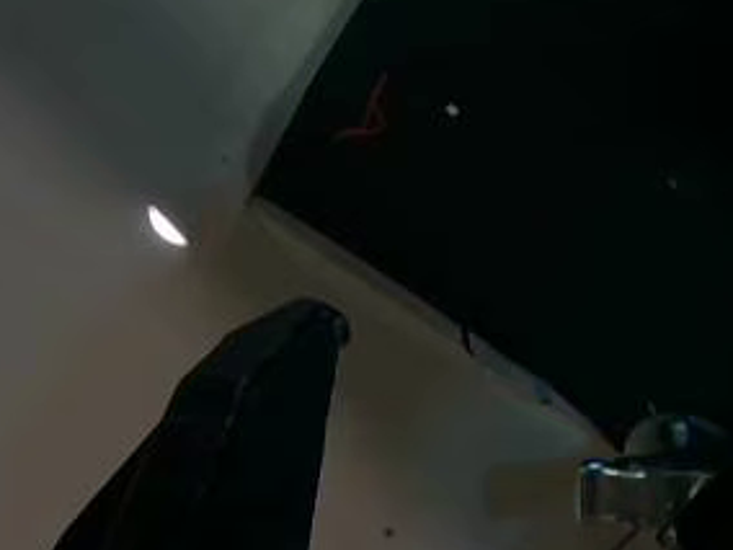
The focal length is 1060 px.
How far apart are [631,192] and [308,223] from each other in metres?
0.192

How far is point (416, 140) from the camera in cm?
60.0

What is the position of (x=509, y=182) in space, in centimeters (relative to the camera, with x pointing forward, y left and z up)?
(59.4, -8.2, 5.3)

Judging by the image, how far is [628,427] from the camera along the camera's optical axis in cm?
67.1

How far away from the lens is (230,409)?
0.293 feet

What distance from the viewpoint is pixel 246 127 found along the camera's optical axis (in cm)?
61.7

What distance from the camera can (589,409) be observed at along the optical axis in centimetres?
66.7

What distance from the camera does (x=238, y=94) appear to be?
61.0cm

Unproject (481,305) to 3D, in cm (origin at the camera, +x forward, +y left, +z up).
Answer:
(63.7, -7.0, -1.8)

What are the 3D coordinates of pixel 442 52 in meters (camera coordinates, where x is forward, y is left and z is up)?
(0.575, -0.042, 0.123)

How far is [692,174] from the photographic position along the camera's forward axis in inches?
22.18

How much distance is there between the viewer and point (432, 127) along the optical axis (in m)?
0.594

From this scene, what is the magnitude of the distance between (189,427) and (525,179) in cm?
51.5

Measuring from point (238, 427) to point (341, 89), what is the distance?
1.727 feet

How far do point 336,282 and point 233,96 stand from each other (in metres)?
0.127

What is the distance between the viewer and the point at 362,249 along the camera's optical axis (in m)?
0.638
